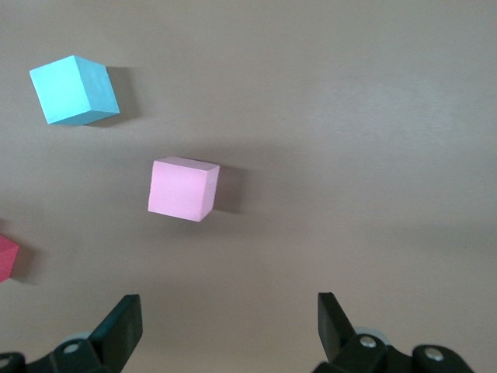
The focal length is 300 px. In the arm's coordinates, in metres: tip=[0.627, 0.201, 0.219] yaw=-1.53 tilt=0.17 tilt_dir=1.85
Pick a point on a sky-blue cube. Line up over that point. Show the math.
Sky-blue cube: pixel (73, 87)
Where the gripper would land: (268, 207)
Offset right in the picture: about -0.206 m
Offset up in the picture: about 0.146 m
Picture right, in the arm's axes = (cos(yaw), sin(yaw)) = (cos(-1.53), sin(-1.53)) = (0.041, -0.999)
Picture up, in the arm's axes = (-sin(yaw), cos(yaw)) = (0.999, 0.041)
Move = offset right * picture right + offset up * picture up = -0.206 * (0.041, -0.999) + 0.146 * (0.999, 0.041) = (0.137, 0.212) m
Target = tip + move = (0.627, 0.201) + (0.137, 0.212) = (0.764, 0.413) m
Length of the move = sqrt(0.137^2 + 0.212^2) = 0.252 m
Lined up before the move (within 0.02 m)? 0.252 >= 0.02, so no
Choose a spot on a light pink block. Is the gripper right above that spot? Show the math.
Light pink block: pixel (183, 184)
Where the gripper would land: (268, 207)
Offset right in the picture: about -0.086 m
Offset up in the picture: about 0.039 m
Picture right, in the arm's axes = (cos(yaw), sin(yaw)) = (cos(-1.53), sin(-1.53)) = (0.041, -0.999)
Picture up, in the arm's axes = (-sin(yaw), cos(yaw)) = (0.999, 0.041)
Move = offset right * picture right + offset up * picture up = -0.086 * (0.041, -0.999) + 0.039 * (0.999, 0.041) = (0.035, 0.088) m
Target = tip + move = (0.627, 0.201) + (0.035, 0.088) = (0.662, 0.289) m
Length of the move = sqrt(0.035^2 + 0.088^2) = 0.095 m
Lined up (within 0.02 m)? 0.095 >= 0.02, so no
